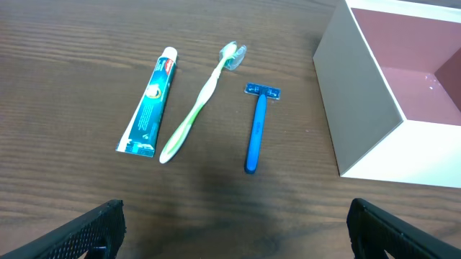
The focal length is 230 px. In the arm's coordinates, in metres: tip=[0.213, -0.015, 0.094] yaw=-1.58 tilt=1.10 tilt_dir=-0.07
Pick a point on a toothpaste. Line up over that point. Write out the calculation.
Toothpaste: at (137, 144)
Spot straight below the gripper: (214, 255)
Gap right in the picture ≈ -0.077 m
Gap up in the picture ≈ 0.089 m
Picture right, in the arm's axes = (cos(yaw), sin(yaw)) = (cos(-1.58), sin(-1.58)) = (-0.009, -1.000)
Picture up, in the arm's axes = (-sin(yaw), cos(yaw)) = (1.000, -0.009)
Move = gap right × picture right + gap up × picture up = -0.077 × (-0.009, -1.000) + 0.089 × (1.000, -0.009) = (0.090, 0.076) m
Target = tip + move = (0.213, -0.015) + (0.090, 0.076) = (0.303, 0.061) m
Length of the move = √(0.090² + 0.076²) = 0.118 m
Lined up already (within 0.02 m)? 0.118 ≥ 0.02, so no
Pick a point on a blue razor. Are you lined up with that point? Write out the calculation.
Blue razor: at (266, 92)
Spot straight below the gripper: (214, 255)
Gap right in the picture ≈ 0.054 m
Gap up in the picture ≈ 0.173 m
Picture right, in the arm's axes = (cos(yaw), sin(yaw)) = (cos(-1.58), sin(-1.58)) = (-0.009, -1.000)
Picture up, in the arm's axes = (-sin(yaw), cos(yaw)) = (1.000, -0.009)
Move = gap right × picture right + gap up × picture up = 0.054 × (-0.009, -1.000) + 0.173 × (1.000, -0.009) = (0.173, -0.056) m
Target = tip + move = (0.213, -0.015) + (0.173, -0.056) = (0.386, -0.071) m
Length of the move = √(0.173² + (-0.056)²) = 0.182 m
Lined up (within 0.02 m)? 0.182 ≥ 0.02, so no
